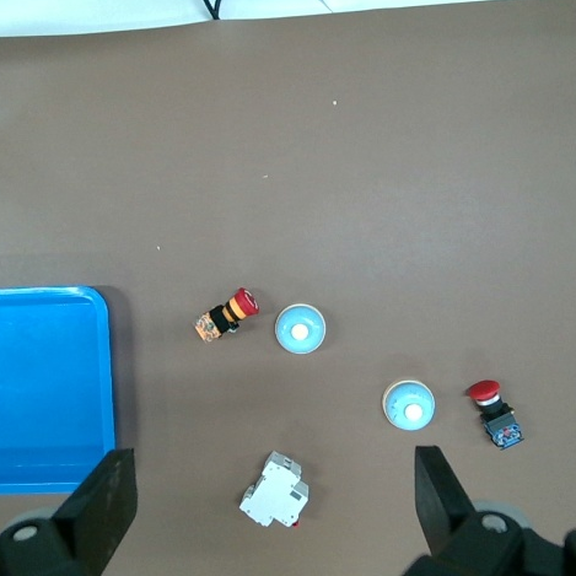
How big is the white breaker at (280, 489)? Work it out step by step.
Real size: about 8.3 cm
Opposite edges: (260, 523), (296, 463)
Size in pixels = sqrt((296 - 260)^2 + (523 - 463)^2) = 70 px
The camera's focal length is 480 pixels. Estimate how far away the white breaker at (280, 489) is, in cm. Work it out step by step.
Depth = focal length * real size / size in pixels = 480 * 8.3 / 70 = 56.9 cm
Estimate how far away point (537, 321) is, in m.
0.597
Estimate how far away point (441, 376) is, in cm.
60.5
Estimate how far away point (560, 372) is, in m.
0.597
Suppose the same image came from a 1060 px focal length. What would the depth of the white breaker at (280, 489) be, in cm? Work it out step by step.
Depth = focal length * real size / size in pixels = 1060 * 8.3 / 70 = 125.7 cm
